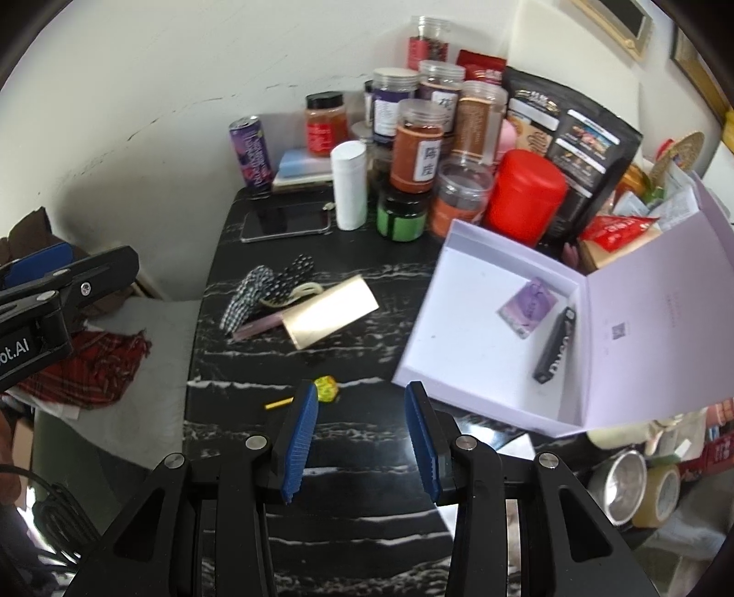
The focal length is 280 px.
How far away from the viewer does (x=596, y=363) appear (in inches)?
9.47

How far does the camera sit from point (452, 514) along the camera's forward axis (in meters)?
0.233

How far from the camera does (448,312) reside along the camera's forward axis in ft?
1.139

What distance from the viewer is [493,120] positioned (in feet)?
0.825

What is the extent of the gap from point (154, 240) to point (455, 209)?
0.730m

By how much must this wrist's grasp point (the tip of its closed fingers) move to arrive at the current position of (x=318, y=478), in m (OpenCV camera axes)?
(-0.047, 0.136, 0.129)

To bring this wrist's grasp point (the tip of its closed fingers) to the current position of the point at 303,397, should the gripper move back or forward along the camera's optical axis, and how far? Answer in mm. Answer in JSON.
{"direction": "back", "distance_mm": 28}

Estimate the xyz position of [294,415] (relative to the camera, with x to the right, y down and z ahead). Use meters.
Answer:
(-0.023, 0.035, 0.090)

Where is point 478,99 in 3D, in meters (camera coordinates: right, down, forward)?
(0.139, -0.254, 0.243)

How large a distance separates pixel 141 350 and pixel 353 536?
727 mm

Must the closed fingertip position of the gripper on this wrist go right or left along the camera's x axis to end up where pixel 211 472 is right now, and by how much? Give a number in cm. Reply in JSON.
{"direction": "left", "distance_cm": 4.5}

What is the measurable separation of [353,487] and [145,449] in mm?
604

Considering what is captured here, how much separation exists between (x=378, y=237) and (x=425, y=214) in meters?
0.080

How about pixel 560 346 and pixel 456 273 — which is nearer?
pixel 560 346

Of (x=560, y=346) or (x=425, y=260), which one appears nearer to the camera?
(x=560, y=346)

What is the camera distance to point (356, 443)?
0.277 metres

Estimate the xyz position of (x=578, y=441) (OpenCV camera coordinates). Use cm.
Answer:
(28.2, 16.6, 25.9)

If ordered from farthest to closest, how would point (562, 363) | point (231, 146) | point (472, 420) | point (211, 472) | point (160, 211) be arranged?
point (160, 211)
point (231, 146)
point (562, 363)
point (472, 420)
point (211, 472)

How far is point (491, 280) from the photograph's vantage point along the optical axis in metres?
0.372

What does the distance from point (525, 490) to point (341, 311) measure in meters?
0.263

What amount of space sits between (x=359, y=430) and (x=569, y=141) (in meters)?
0.485

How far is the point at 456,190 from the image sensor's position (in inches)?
12.76

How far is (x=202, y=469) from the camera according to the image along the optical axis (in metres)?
0.065

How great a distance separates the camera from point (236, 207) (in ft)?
1.513

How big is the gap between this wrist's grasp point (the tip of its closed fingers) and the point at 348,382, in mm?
186

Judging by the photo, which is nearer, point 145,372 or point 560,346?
point 560,346

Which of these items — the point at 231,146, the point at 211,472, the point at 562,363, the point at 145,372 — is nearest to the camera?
the point at 211,472
